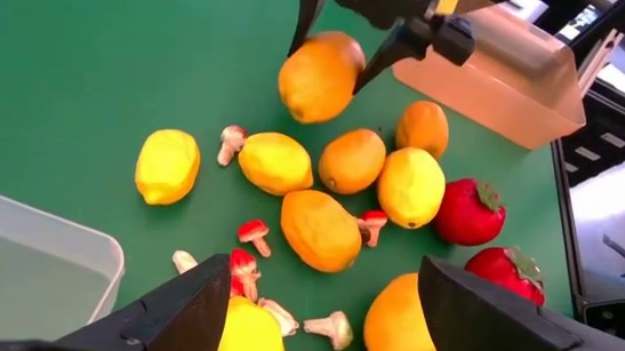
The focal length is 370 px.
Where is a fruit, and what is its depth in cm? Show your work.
Pixel: (318, 78)
Opposite edges: (289, 109), (359, 43)
Size in the image = √((359 − 289)² + (109 − 43)²) = 96 px
Real size ≈ 8.7 cm
Distance from the camera = focal length × real size ÷ size in the image = 370 × 8.7 ÷ 96 = 33.5 cm
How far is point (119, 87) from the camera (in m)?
0.346
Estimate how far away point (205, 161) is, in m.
0.340
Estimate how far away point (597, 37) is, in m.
0.600
